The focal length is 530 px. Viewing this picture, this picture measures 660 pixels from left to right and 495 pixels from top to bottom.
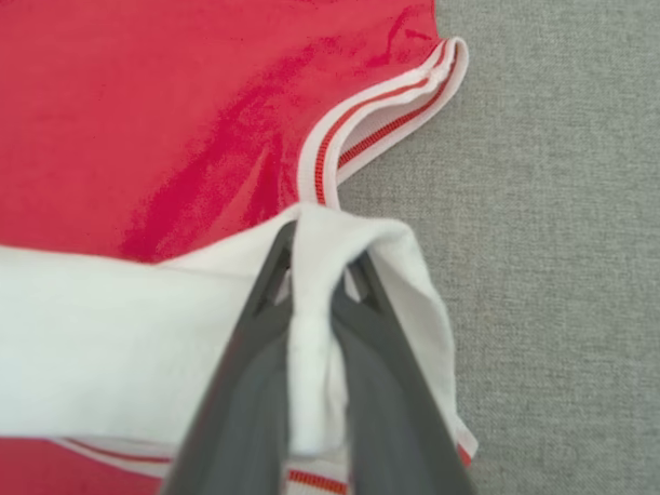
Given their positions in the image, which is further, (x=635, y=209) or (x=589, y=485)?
(x=635, y=209)

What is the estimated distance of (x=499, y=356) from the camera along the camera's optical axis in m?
0.171

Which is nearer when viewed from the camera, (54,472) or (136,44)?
(54,472)

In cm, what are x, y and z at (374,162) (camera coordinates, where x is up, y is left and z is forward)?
(3.0, -1.6, 18.6)

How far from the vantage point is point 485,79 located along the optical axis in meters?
0.197

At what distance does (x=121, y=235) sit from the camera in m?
0.169

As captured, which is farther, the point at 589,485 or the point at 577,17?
the point at 577,17

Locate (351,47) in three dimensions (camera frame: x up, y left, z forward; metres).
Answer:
(0.074, -0.008, 0.191)

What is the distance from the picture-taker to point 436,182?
0.185m

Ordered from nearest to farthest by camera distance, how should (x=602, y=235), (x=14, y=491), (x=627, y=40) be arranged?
(x=14, y=491) < (x=602, y=235) < (x=627, y=40)

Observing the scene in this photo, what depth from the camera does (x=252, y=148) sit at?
0.182 m

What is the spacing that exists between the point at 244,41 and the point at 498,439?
0.516 feet

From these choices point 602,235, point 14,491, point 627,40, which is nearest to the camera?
point 14,491

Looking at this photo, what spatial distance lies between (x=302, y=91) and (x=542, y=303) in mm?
107

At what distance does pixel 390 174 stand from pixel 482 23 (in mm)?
76

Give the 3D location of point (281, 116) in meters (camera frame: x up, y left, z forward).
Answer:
(0.046, 0.017, 0.184)

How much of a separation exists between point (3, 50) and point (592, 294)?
0.752ft

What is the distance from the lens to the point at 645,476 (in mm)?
165

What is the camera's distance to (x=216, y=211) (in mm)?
177

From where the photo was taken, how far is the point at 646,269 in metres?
0.180

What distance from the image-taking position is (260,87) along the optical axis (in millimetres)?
185

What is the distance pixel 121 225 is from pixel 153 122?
3.9 centimetres

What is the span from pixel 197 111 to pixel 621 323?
155 millimetres
